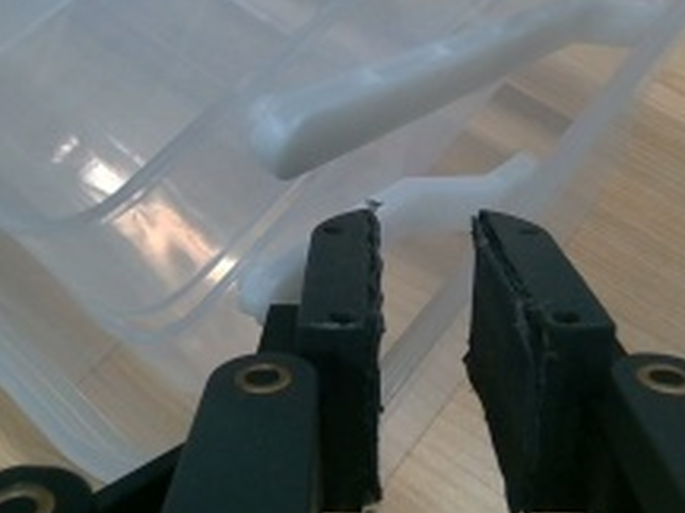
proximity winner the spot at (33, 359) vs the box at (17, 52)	The spot at (33, 359).
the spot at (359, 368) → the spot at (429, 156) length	17.6 centimetres.
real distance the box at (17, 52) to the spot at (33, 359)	13.8 centimetres.
